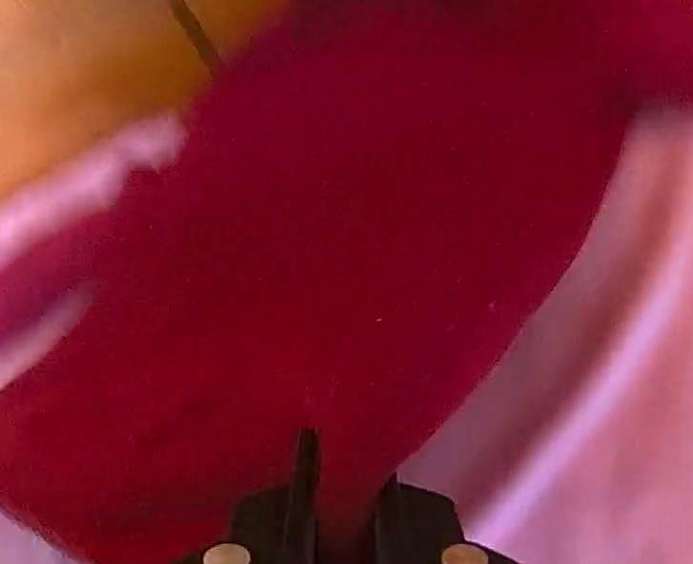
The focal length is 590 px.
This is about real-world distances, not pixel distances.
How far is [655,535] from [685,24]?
0.27 meters

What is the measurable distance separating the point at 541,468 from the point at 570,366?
0.04 m

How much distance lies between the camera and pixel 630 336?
21.8cm

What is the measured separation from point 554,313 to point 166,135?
38.5 cm

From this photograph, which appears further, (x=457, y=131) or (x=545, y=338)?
(x=457, y=131)

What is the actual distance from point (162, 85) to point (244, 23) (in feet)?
0.33

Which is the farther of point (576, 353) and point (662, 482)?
point (576, 353)

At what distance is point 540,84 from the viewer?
28.9 centimetres

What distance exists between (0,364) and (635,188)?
0.44 meters

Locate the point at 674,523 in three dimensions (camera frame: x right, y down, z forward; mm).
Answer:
(117, 84, 171)

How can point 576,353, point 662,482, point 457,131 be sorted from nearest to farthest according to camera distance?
point 662,482 < point 576,353 < point 457,131

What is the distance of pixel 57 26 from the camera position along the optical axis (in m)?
0.43

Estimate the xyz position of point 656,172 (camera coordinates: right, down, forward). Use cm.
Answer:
(15.3, -5.5, 25.8)

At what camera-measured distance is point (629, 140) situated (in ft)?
0.89

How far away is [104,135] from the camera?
534 mm

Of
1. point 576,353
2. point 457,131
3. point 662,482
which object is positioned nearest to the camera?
point 662,482

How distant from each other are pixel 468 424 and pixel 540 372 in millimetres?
36

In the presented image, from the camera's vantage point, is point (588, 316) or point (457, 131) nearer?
point (588, 316)

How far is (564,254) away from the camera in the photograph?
0.24m

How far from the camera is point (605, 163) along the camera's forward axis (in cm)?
26.1

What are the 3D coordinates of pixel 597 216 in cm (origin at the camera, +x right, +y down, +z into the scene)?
(11.7, -3.1, 25.4)

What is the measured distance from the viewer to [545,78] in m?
0.29

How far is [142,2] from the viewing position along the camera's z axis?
0.43m
